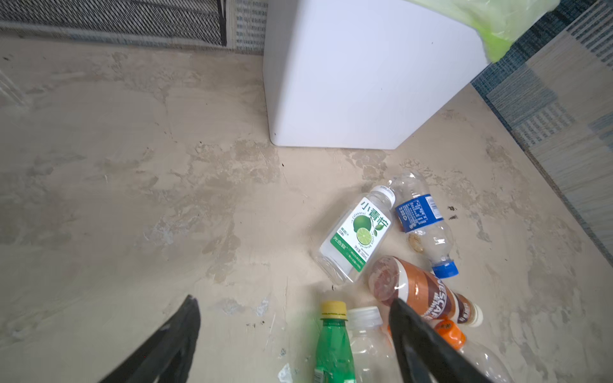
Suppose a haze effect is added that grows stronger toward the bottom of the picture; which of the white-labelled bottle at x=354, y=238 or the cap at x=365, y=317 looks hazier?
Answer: The cap
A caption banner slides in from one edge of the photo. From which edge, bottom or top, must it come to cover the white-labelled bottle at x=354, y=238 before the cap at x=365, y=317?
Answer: Top
